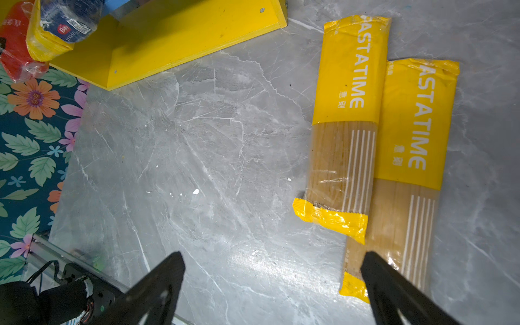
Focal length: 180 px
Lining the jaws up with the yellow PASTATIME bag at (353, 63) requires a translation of 10.5cm to the right and 8.2cm up.
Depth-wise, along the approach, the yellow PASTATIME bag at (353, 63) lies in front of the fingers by 19.3cm.
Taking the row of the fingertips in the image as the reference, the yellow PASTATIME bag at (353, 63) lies above it.
